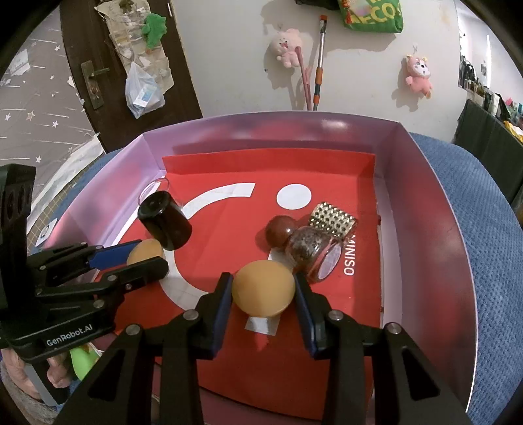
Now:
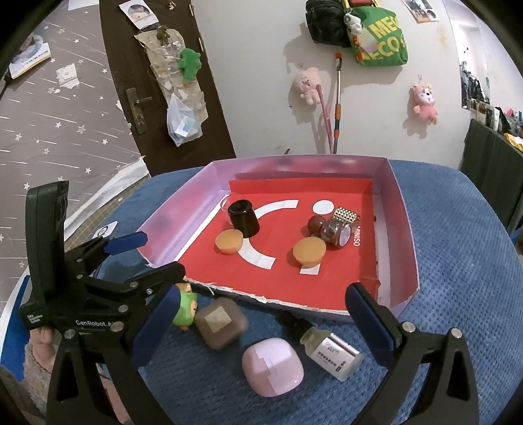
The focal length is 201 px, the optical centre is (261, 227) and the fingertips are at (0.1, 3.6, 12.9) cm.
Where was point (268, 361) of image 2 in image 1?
out of view
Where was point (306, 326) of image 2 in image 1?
out of view
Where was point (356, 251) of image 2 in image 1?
[348, 286]
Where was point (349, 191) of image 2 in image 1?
[337, 170]
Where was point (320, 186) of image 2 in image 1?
[291, 162]
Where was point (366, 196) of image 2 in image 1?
[364, 180]
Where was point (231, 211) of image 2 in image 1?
[140, 213]
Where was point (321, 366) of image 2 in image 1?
out of view
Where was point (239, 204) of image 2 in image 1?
[153, 200]
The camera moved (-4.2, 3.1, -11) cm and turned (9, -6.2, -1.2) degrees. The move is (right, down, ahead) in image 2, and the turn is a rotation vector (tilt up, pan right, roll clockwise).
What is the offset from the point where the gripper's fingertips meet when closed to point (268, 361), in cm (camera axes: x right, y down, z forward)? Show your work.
Same point in image 1: out of view, so can't triangulate
Estimated depth ≈ 13.3 cm
Right of the camera ≈ 0.5 cm
Down from the camera ≈ 10.6 cm
From the fingertips = (right, down, depth) - fingertips = (0.5, 10.6, 13.3) - (0.1, 3.6, 12.9) = (0.4, 7.0, 0.4) cm
Would the fingertips close on that exact spot? no
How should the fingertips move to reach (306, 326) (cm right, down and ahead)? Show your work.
Same point in image 1: out of view, so can't triangulate
Estimated depth ≈ 15.4 cm
Right of the camera ≈ 3.8 cm
Down from the camera ≈ 8.5 cm
From the fingertips = (right, down, depth) - fingertips = (3.8, 8.5, 15.4) - (0.1, 3.6, 12.9) = (3.7, 4.9, 2.5) cm
Would the fingertips close on that exact spot? no
